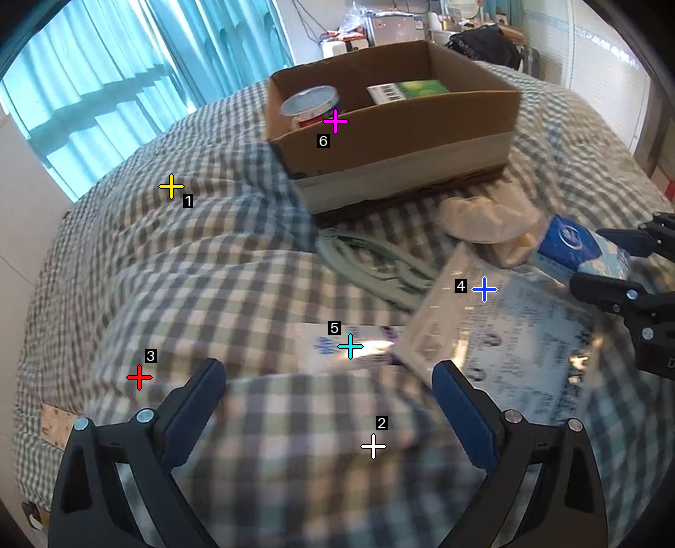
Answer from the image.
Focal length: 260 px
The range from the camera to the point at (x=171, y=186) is 26.6 centimeters.
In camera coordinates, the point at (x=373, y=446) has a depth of 9.3 centimeters.
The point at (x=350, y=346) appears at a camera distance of 14.1 centimeters.
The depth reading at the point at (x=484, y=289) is 16.3 centimeters.
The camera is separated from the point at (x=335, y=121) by 14.8 centimeters.
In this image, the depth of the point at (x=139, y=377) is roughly 10.6 centimeters.
